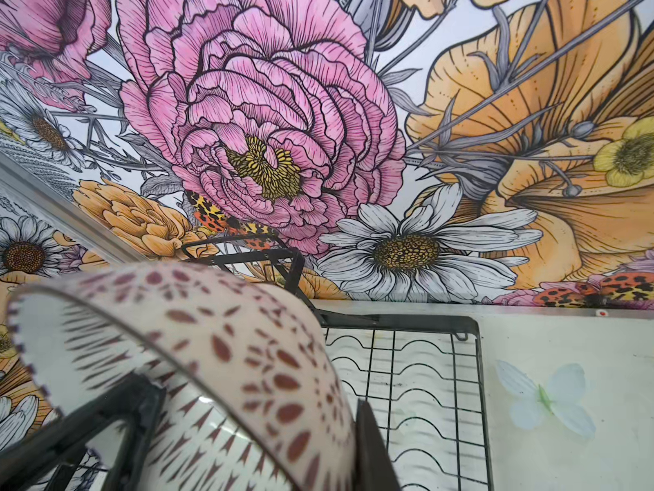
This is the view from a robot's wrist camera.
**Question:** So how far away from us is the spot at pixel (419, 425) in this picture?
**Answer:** about 358 millimeters

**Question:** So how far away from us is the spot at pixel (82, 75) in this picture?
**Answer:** about 344 millimeters

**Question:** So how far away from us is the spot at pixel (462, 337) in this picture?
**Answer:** about 404 millimeters

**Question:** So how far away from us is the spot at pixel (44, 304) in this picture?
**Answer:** about 85 millimeters

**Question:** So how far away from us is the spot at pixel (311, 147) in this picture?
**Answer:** about 325 millimeters

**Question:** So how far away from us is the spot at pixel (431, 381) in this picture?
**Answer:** about 384 millimeters

